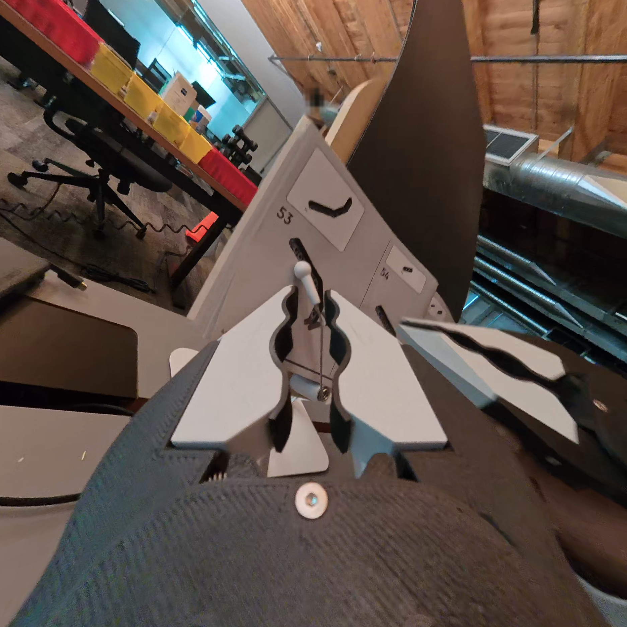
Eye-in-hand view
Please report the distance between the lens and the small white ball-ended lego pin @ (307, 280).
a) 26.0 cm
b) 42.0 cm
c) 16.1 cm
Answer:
c
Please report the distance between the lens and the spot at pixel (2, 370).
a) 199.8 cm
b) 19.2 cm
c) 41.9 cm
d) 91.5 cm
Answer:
b
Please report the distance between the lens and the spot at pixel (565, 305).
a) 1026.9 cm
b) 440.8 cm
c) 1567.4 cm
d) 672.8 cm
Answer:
b
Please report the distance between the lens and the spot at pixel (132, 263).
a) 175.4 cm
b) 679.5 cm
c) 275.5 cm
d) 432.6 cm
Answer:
a
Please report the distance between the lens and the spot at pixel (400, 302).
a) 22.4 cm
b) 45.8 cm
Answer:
a
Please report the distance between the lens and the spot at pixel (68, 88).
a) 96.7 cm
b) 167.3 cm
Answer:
a
